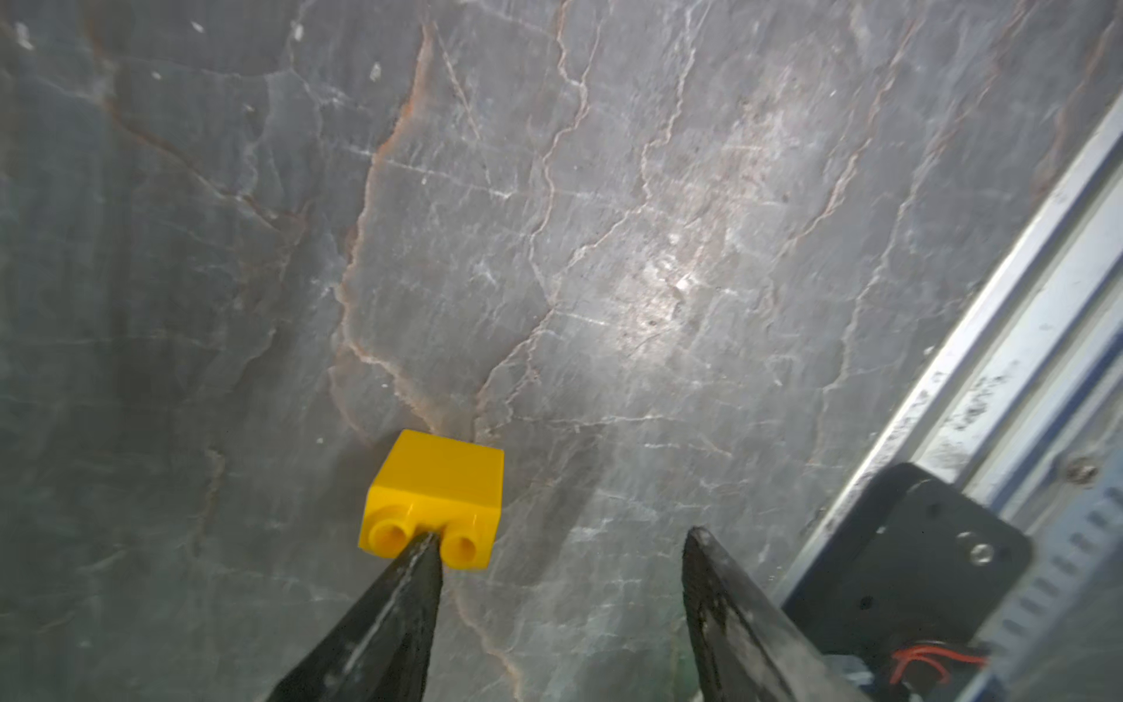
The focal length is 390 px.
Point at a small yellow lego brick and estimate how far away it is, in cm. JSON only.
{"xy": [438, 481], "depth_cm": 9.8}
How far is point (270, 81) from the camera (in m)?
0.096
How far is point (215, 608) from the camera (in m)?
0.122
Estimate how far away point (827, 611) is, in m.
0.141
